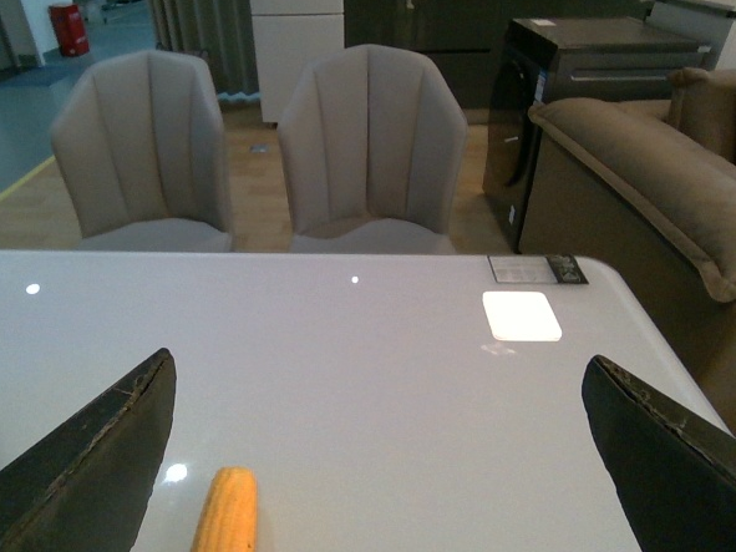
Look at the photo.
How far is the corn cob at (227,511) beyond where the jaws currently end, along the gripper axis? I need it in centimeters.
Estimated 15.1 centimeters.
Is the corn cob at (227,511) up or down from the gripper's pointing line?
Go down.
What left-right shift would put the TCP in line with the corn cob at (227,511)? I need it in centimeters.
Maybe 9.2 centimeters to the left.
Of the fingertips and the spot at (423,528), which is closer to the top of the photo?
The fingertips are nearer the top of the photo than the spot at (423,528).
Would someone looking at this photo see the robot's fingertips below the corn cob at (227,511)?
No.
